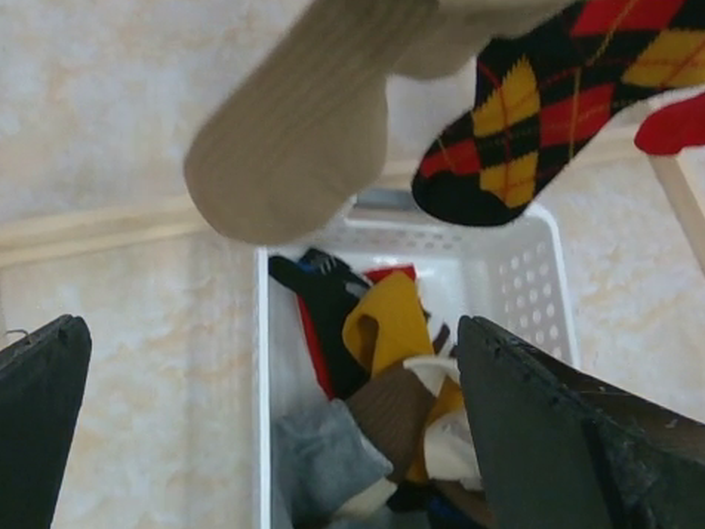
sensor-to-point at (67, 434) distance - 12.8 centimetres
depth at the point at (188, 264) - 45.8 centimetres
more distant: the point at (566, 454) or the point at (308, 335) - the point at (308, 335)
